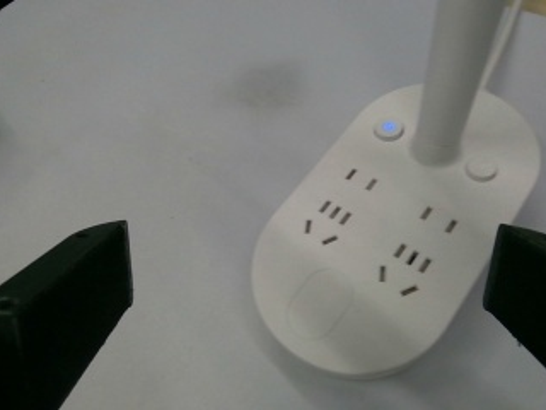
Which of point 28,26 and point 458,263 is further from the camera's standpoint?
point 28,26

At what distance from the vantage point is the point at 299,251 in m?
0.186

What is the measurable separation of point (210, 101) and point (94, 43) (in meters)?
0.180

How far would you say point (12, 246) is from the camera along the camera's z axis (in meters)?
0.273

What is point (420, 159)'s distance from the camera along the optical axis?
193mm

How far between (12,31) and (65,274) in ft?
1.670

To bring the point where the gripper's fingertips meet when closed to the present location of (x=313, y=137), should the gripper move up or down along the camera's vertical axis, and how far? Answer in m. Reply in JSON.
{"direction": "up", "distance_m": 0.053}

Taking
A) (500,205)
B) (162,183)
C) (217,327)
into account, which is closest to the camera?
(500,205)

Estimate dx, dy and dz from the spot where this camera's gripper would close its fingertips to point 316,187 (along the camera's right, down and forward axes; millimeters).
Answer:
(16, -16, 90)

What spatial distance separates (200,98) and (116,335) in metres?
0.187

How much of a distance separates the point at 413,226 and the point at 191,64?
24.3 centimetres

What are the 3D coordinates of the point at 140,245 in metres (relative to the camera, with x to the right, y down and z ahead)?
(-0.088, 0.027, 0.246)

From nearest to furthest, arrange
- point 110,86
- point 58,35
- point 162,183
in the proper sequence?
point 162,183 < point 110,86 < point 58,35

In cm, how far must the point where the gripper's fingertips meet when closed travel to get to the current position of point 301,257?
7.5

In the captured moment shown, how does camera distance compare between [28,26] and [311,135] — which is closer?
[311,135]

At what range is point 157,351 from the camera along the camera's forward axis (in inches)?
8.23

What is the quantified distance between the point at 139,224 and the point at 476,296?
0.209 metres

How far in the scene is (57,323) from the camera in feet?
0.211

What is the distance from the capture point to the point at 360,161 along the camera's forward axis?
204 mm

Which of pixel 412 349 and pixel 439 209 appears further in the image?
pixel 439 209

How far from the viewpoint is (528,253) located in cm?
8.0

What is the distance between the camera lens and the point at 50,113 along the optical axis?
341 mm

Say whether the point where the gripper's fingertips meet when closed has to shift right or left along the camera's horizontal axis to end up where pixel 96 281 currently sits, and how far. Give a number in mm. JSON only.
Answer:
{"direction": "left", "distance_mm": 44}

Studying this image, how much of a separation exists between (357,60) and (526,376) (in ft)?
0.733

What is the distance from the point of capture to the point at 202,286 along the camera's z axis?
0.728 ft

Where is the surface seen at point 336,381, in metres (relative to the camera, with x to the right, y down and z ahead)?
(0.031, 0.086, 0.181)

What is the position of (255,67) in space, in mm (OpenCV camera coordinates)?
(-15, -112, 303)
